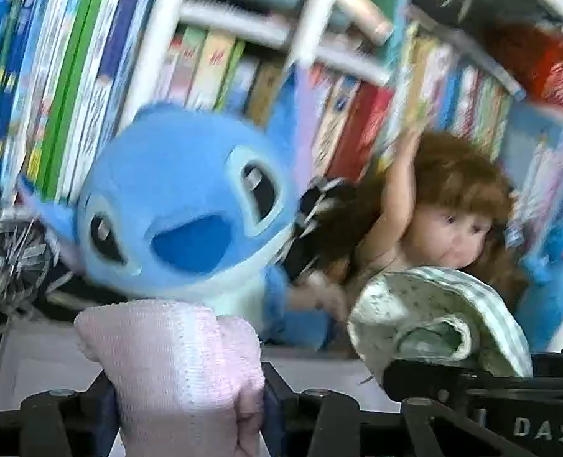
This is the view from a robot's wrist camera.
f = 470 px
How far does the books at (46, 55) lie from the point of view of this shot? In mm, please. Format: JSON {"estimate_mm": 291}
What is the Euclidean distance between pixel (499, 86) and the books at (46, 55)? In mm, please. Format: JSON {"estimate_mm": 503}
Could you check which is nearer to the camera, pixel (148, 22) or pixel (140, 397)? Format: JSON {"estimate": "pixel (140, 397)"}
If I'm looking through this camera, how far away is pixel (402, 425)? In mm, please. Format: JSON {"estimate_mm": 88}
